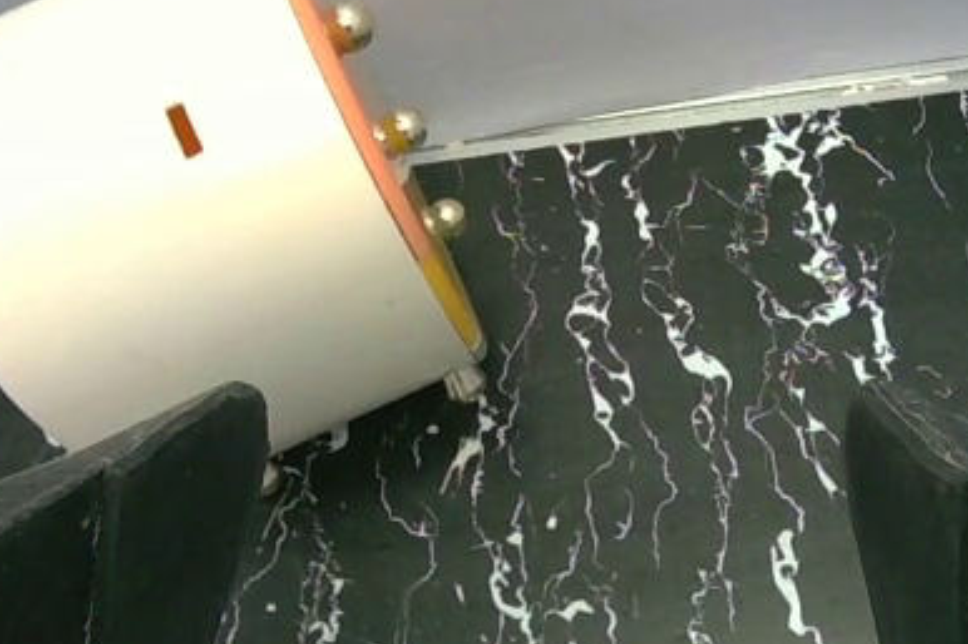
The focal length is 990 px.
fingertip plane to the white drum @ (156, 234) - 17 cm
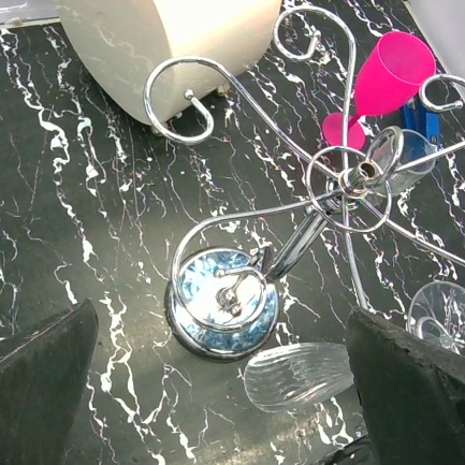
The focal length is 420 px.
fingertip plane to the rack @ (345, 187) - 10 cm
